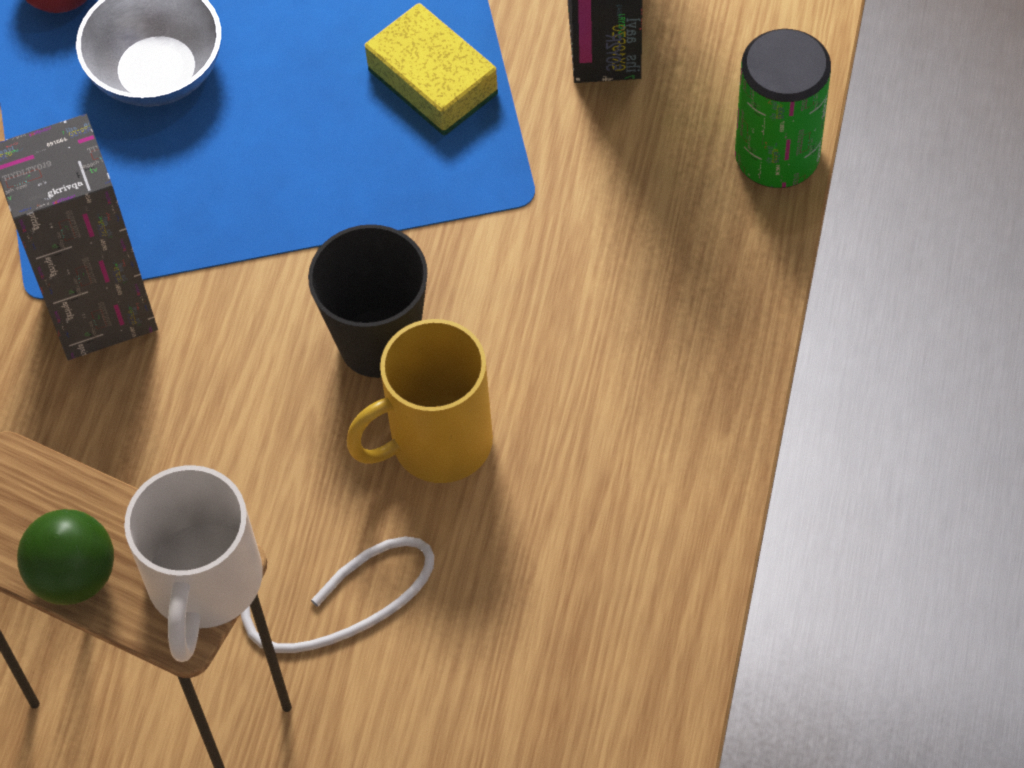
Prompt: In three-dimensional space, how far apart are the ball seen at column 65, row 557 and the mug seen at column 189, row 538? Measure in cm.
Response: Around 9cm

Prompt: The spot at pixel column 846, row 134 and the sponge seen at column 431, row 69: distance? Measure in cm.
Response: Around 110cm

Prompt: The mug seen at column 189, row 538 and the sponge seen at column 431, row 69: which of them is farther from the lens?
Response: The sponge

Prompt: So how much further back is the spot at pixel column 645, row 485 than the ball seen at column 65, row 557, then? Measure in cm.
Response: Around 35cm

